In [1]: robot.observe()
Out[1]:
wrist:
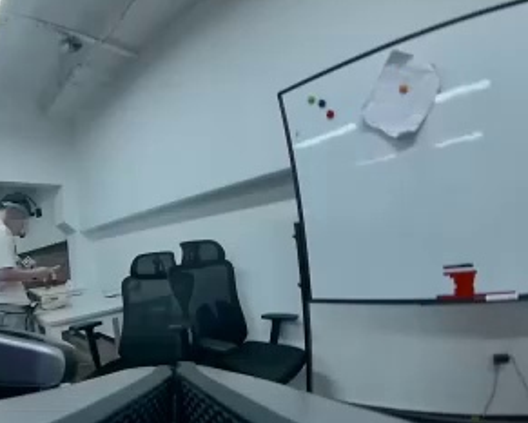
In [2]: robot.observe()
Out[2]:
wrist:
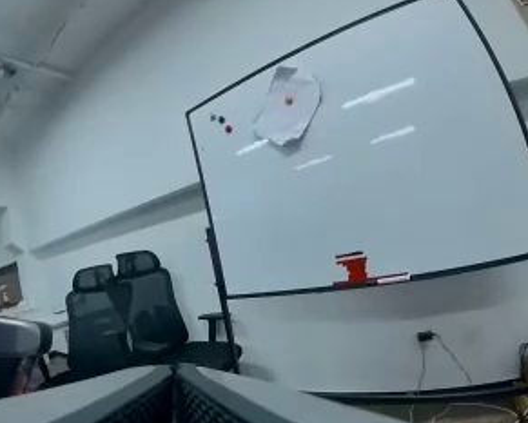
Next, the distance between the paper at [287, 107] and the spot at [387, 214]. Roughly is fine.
About 0.5 m

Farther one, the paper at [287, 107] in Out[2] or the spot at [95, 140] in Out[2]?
The spot at [95, 140] in Out[2]

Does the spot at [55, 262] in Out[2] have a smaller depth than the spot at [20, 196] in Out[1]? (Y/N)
N

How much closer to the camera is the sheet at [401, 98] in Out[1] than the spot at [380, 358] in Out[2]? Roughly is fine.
0.5 m

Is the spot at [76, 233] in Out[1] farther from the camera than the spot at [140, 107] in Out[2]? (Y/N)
Y

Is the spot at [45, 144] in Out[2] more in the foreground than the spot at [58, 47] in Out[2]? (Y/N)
N

